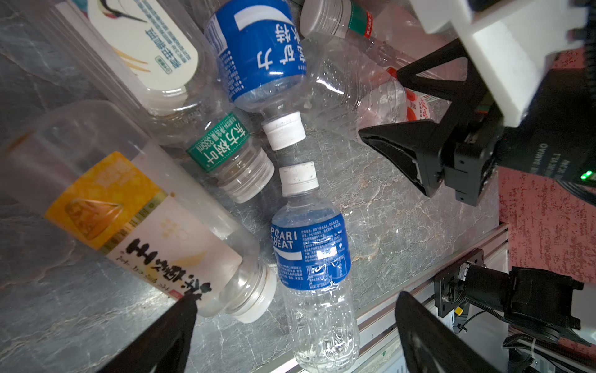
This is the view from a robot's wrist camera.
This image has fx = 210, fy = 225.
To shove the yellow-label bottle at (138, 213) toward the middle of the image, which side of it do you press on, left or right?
left
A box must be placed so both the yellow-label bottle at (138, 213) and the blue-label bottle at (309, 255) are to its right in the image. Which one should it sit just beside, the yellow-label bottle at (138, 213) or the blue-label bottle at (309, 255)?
the yellow-label bottle
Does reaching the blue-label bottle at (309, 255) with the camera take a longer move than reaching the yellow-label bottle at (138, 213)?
yes
